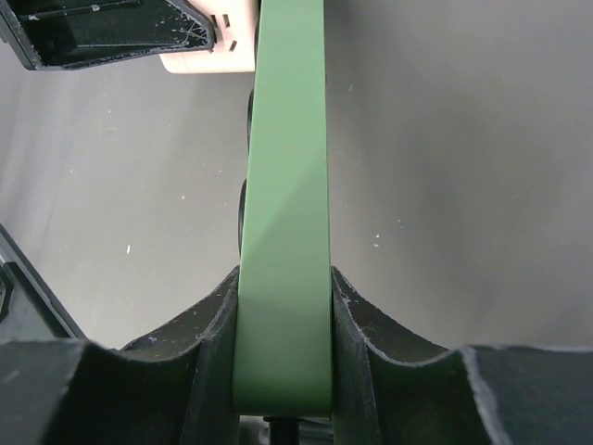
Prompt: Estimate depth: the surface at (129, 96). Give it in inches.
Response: about 13.8 inches

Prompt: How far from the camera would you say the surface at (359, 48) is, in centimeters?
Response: about 21.8 centimeters

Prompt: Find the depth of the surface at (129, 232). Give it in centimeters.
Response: about 34.3 centimeters

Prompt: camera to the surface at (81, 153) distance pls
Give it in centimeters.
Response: about 39.8 centimeters

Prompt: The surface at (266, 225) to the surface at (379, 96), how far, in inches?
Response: about 5.3 inches

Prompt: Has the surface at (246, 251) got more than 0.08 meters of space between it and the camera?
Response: yep

